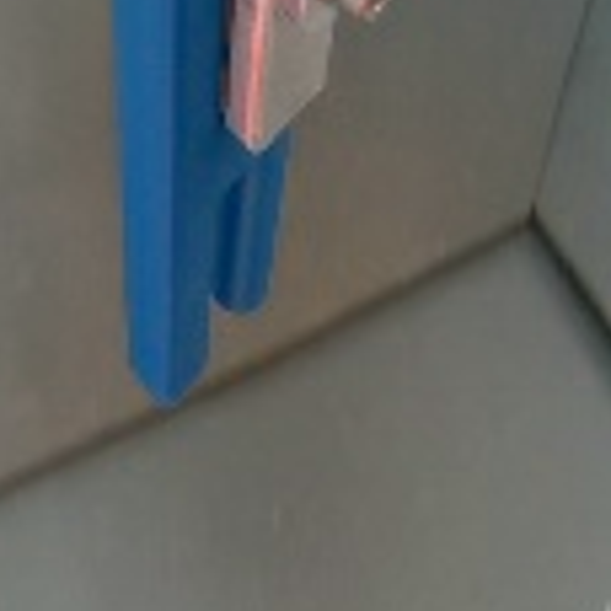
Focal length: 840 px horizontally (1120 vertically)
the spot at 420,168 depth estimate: 0.343 m
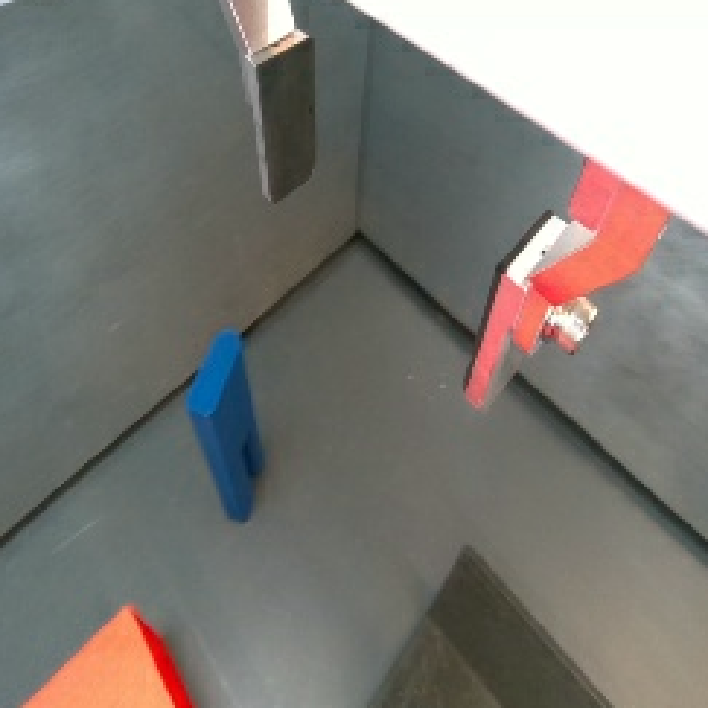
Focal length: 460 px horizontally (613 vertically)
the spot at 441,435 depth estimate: 0.325 m
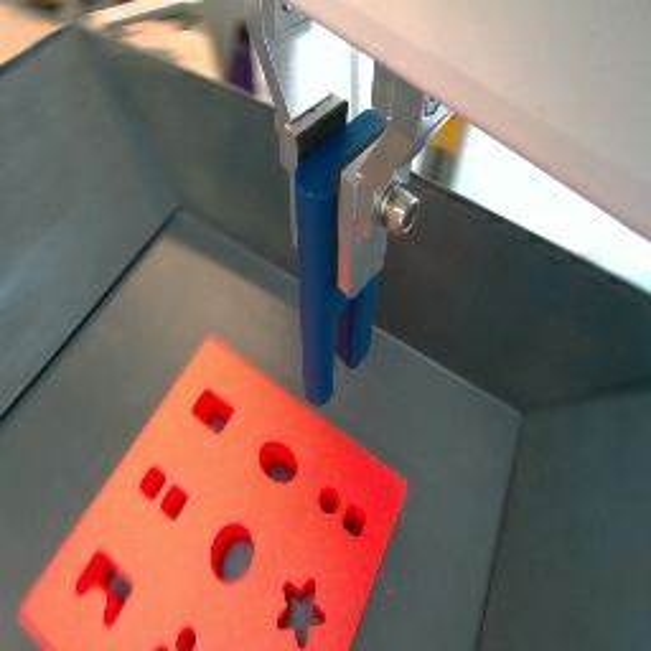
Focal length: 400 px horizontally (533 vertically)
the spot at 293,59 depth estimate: 0.123 m
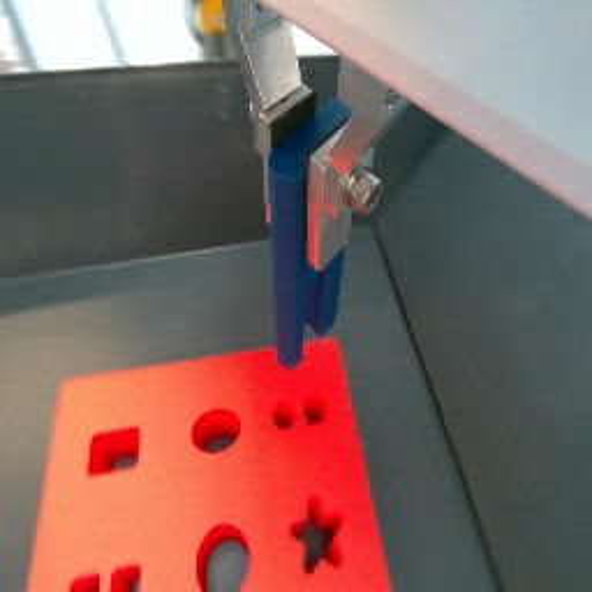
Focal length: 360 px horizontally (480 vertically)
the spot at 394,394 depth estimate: 0.354 m
